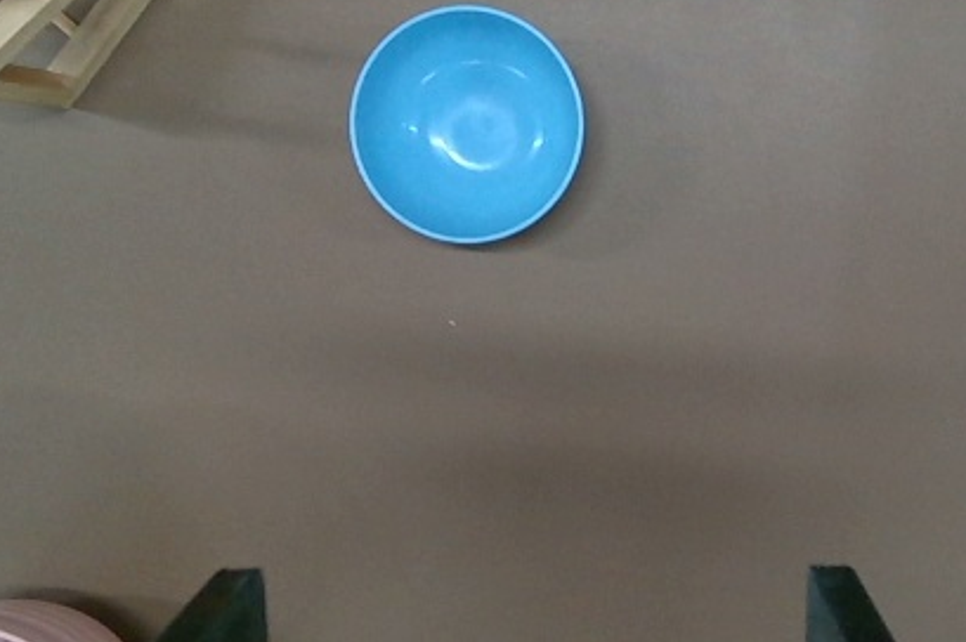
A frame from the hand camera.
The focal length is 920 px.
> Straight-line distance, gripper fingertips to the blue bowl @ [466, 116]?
Approx. 16.6 in
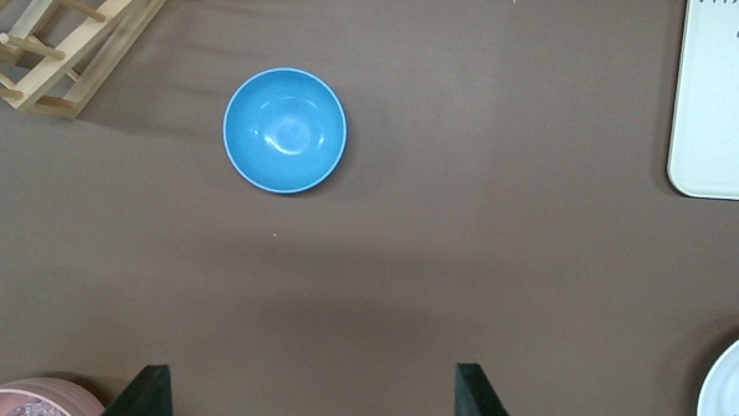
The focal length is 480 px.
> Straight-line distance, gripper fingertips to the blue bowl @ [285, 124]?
Approx. 16.5 in
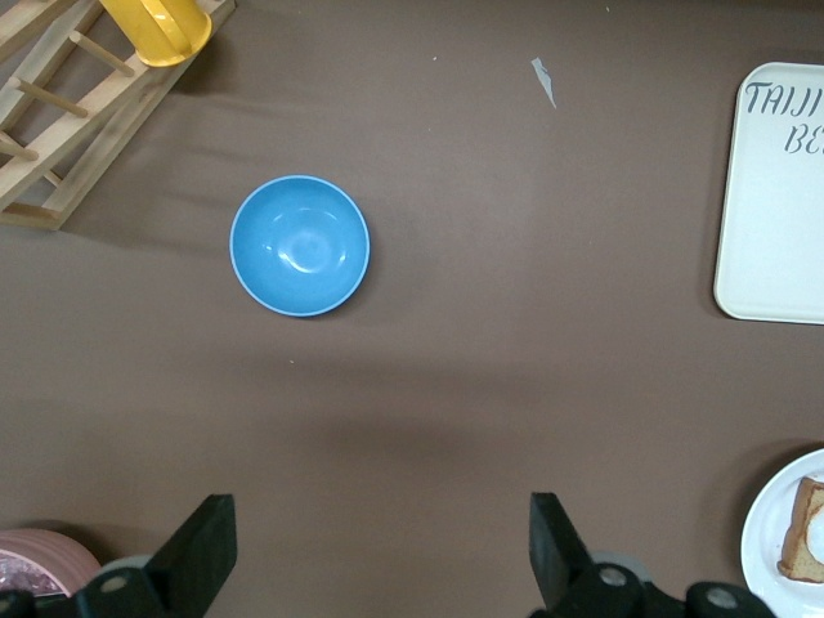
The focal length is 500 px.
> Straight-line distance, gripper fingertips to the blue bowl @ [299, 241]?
Approx. 15.4 in
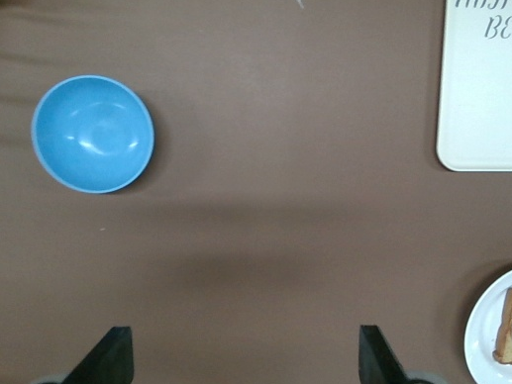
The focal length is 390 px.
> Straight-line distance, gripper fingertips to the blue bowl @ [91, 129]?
Approx. 15.5 in
